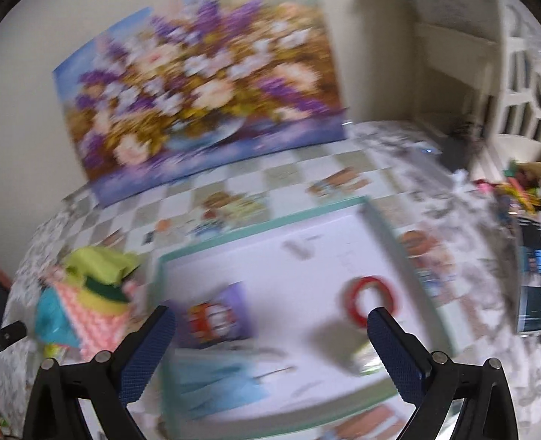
Relative to the camera, is the point at 372,190 nearer than the point at 342,362?
no
In terms of depth, which comes first from the camera: the point at 336,369 or the point at 214,290?
the point at 336,369
From the camera, how far is the point at 236,415?
roughly 6.5 inches
Say the depth of the point at 291,327.
roughly 8.7 inches
